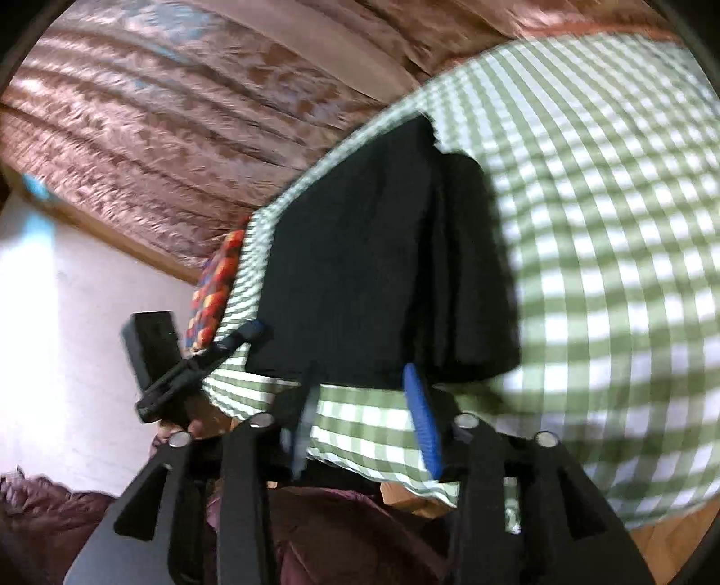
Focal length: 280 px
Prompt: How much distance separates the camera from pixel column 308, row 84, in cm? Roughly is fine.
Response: 41

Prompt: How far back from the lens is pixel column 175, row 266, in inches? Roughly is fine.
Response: 68

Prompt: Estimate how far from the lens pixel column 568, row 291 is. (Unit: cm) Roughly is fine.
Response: 14

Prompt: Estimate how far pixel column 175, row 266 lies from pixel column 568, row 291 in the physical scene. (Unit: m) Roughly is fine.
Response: 2.20

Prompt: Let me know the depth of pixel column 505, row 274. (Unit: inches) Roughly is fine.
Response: 7

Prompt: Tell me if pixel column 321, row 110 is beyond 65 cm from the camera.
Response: no

